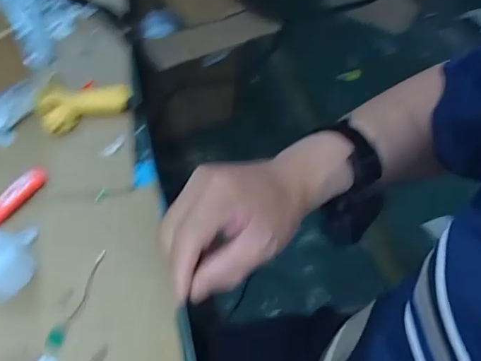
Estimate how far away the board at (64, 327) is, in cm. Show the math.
Edges: (106, 251), (46, 346)
Real size ≈ 10.1 cm
Size in pixels = sqrt((106 - 46)^2 + (346 - 251)^2) = 112 px
Focal length ≈ 470 px
Distance from the camera = focal length * real size / size in pixels = 470 * 10.1 / 112 = 42.4 cm
